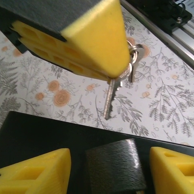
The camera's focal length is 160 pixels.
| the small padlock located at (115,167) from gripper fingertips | 12 mm |
